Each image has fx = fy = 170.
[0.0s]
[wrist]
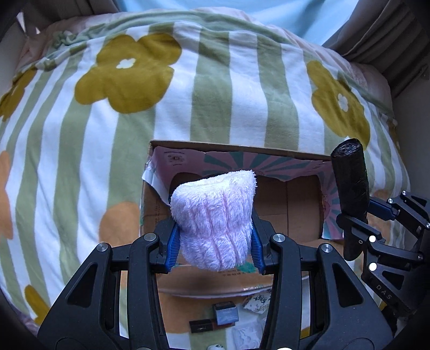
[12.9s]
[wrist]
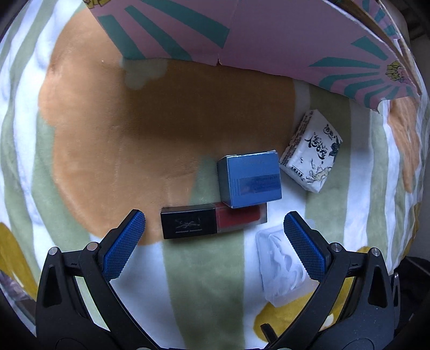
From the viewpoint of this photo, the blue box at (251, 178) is ten centimetres away.
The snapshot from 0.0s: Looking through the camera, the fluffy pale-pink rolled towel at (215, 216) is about nine centimetres away.
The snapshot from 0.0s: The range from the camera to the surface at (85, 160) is twenty-three centimetres.
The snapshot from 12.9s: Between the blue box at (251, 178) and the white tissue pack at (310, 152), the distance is six centimetres.
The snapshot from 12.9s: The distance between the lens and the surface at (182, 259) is twelve centimetres.
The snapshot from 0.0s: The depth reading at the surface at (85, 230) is twenty-one centimetres.
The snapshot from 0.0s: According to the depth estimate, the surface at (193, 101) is twenty-seven centimetres from the camera.
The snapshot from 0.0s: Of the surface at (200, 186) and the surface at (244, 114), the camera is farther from the surface at (244, 114).
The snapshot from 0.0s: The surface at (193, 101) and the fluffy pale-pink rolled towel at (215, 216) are twenty-three centimetres apart.
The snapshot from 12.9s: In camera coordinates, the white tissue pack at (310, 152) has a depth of twelve centimetres.
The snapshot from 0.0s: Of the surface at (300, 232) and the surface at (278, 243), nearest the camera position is the surface at (278, 243).
